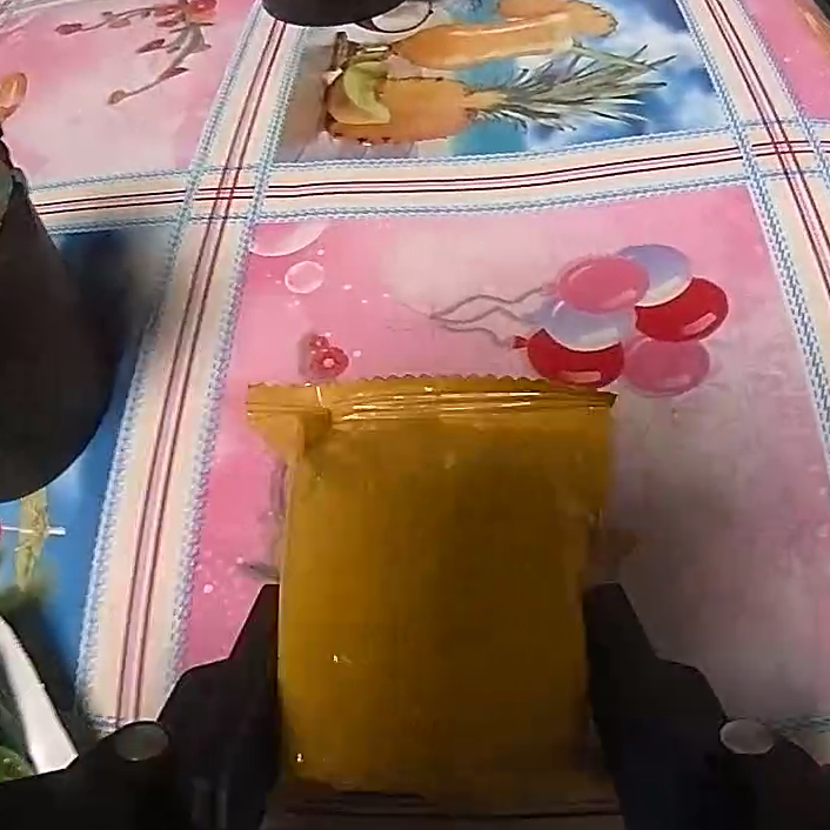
What width must the gripper clear to close on the yellow packet?
A) 4.4 cm
B) 6.8 cm
A
Tell me the distance from the viewpoint to the yellow packet.
A) 21.4 cm
B) 10.0 cm
B
